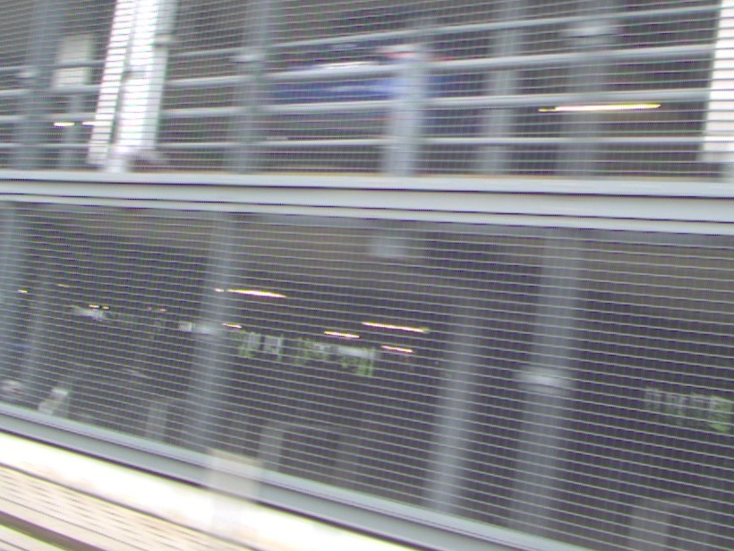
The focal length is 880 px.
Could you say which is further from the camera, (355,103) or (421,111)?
(355,103)

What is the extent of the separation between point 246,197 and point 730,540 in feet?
20.6

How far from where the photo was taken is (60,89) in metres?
7.88

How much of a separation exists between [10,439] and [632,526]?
6.80 meters

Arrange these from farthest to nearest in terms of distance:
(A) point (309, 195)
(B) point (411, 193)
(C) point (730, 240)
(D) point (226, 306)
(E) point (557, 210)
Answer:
(D) point (226, 306) > (A) point (309, 195) > (B) point (411, 193) > (E) point (557, 210) > (C) point (730, 240)

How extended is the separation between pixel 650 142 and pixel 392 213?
151 cm

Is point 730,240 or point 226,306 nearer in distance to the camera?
point 730,240

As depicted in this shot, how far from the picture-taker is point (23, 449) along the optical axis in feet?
22.8

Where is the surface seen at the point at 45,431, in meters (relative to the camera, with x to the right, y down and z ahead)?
(-2.41, 1.14, 6.85)

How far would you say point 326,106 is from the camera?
612 centimetres

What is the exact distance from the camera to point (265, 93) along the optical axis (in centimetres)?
624

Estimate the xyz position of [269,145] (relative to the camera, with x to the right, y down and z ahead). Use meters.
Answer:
(-0.65, -0.85, 6.24)

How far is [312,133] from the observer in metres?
5.64

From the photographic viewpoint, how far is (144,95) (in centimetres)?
696

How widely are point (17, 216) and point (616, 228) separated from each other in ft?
17.1

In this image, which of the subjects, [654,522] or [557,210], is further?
[654,522]

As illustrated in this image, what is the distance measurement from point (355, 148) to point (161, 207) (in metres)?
1.51

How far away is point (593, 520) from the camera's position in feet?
33.6

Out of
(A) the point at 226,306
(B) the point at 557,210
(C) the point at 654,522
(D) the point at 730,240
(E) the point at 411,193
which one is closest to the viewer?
(D) the point at 730,240

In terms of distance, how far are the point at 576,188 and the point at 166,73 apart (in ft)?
11.4

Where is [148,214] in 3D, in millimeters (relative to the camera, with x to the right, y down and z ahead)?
(-1636, -435, 6910)

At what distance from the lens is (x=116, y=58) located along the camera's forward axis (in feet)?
23.3

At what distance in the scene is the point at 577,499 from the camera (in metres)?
11.8
